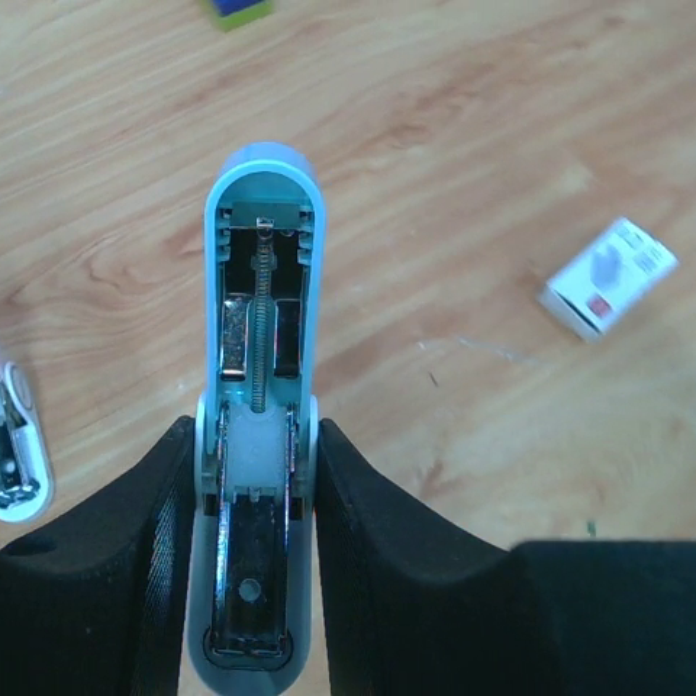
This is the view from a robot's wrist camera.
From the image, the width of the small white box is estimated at 3.1 cm.
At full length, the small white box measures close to 5.9 cm.
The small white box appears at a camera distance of 27.6 cm.
